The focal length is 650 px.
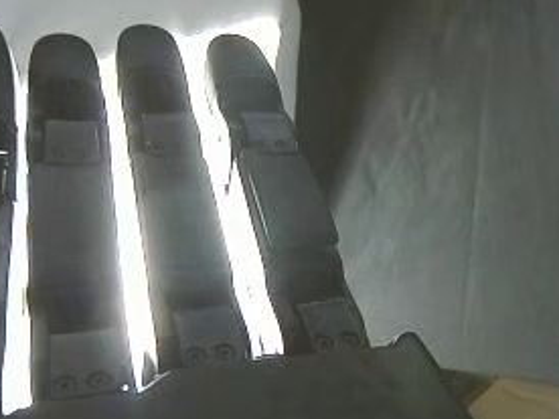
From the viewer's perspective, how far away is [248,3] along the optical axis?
679 mm

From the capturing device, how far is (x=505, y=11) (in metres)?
0.73

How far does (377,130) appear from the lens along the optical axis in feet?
2.98

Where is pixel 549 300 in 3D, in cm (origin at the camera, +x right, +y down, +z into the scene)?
(39.8, 13.4, 90.8)

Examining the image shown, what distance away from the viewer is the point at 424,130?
870mm

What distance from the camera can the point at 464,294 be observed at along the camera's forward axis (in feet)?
3.25

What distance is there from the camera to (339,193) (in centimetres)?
101.6

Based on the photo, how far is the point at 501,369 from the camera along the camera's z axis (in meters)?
1.04

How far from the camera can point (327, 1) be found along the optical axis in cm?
82.8

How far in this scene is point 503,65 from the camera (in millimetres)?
760
